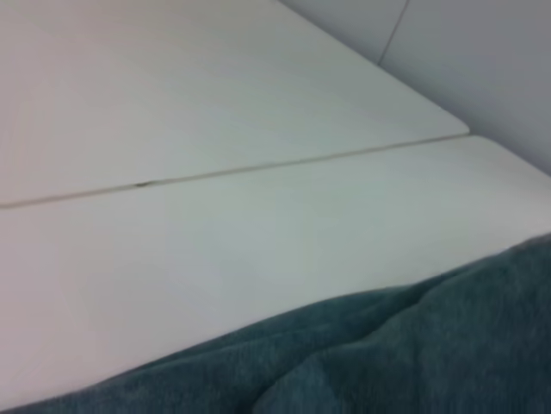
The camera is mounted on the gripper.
measured depth of point (420, 261) ... 14.7in.
point (40, 241) distance to camera ... 10.9in.
estimated depth of point (188, 373) ... 9.1in.
point (283, 221) depth value ... 14.2in.
farthest of point (203, 172) and point (298, 37) ... Point (298, 37).
point (67, 310) camera range ... 9.7in.
Euclidean point (67, 310)–point (188, 373) ... 2.6in.
